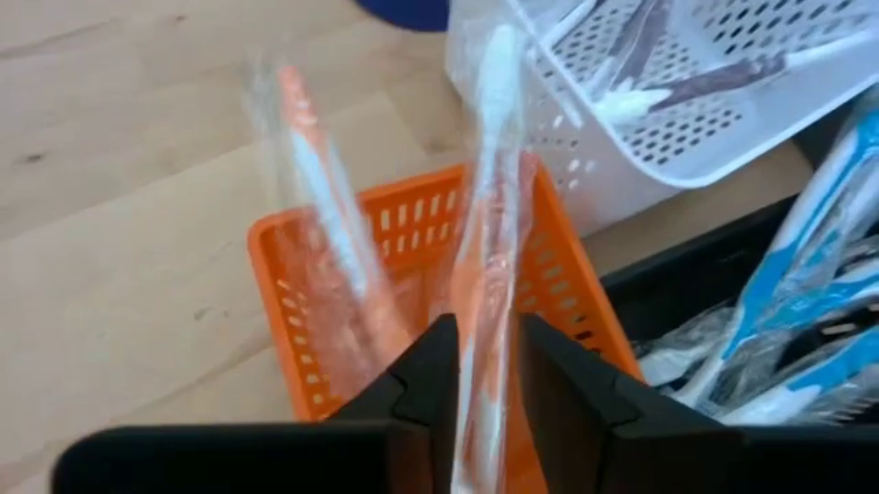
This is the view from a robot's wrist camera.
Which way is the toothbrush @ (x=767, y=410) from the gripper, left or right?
right

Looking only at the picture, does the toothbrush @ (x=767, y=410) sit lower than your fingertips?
yep

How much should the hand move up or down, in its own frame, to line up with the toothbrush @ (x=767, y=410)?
6.9 centimeters down

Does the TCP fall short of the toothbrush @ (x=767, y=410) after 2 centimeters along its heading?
yep

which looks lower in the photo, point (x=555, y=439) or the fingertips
point (x=555, y=439)

